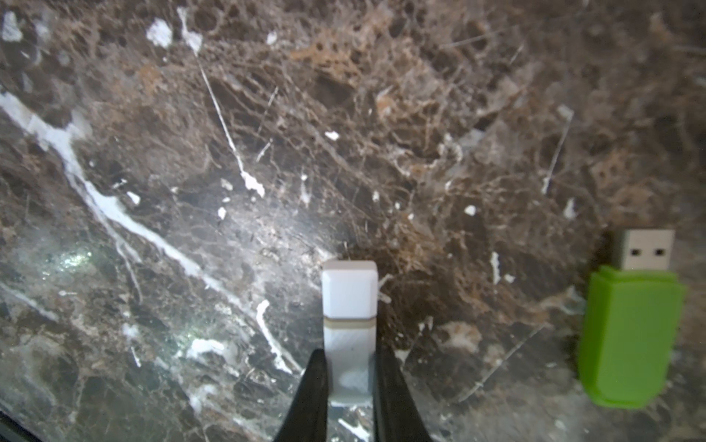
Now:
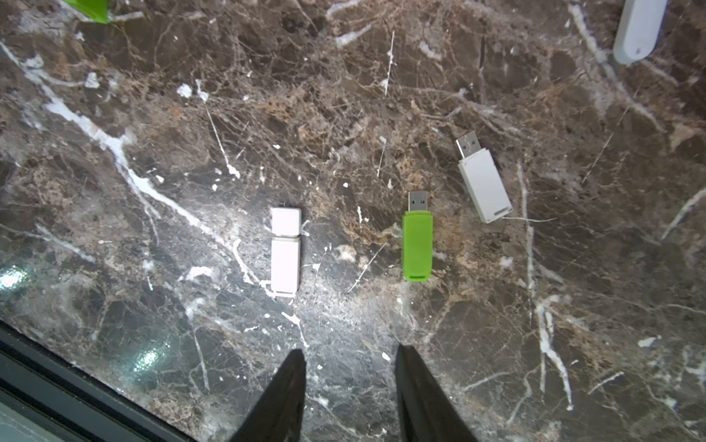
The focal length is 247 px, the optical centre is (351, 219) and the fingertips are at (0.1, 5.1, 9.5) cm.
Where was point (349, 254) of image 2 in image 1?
[468, 338]
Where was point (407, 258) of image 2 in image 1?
[606, 368]
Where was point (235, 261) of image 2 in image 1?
[260, 335]
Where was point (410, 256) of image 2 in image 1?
[614, 367]
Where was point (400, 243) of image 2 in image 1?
[579, 327]
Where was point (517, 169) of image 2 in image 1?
out of view
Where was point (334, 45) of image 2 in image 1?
out of view
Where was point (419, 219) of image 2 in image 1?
[647, 291]
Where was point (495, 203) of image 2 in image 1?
out of view
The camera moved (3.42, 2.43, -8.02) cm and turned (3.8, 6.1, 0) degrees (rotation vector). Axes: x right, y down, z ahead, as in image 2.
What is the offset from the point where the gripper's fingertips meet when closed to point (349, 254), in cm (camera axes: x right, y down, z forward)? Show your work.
In image 1: (468, 338)
Lens distortion: small
With the camera's turn undone = (468, 338) rotated by (-3.8, -6.1, 0) degrees = (441, 353)
Shift in y = 353 - 254 = 99 px
Pixels from centre = 353 - 219 = 134 px
Depth = (focal length * move down - pixels from centre * move ahead) / shift = (247 * 2.43 - 134 * (-8.02)) / 99 = (600.21 - (-1074.68)) / 99 = 1674.89 / 99 = 16.9 cm
Right of the camera: about -0.1 cm
Down from the camera: about 2.2 cm
From the fingertips = (right, down, depth) - fingertips = (-0.1, 2.2, 16.9) - (0.1, 5.1, 9.5) = (-0.2, -2.9, 7.4) cm
If I closed now, would that point be between the fingertips? no
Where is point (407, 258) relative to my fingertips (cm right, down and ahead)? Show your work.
In image 1: (606, 368)
Lens distortion: small
With the camera's turn undone = (606, 368) rotated by (-3.8, -6.1, 0) degrees = (566, 375)
Shift in x = 566 - 407 = 159 px
Pixels from centre = 566 - 351 = 215 px
Depth = (focal length * move right - pixels from centre * move ahead) / shift = (247 * 3.42 - 215 * (-8.02)) / 159 = (844.74 - (-1724.3)) / 159 = 2569.04 / 159 = 16.2 cm
Right of the camera: about 3.6 cm
Down from the camera: about 2.4 cm
From the fingertips = (right, down, depth) - fingertips = (3.6, 2.4, 16.2) - (0.1, 5.1, 9.5) = (3.5, -2.7, 6.7) cm
If I closed now, would that point be between the fingertips? no
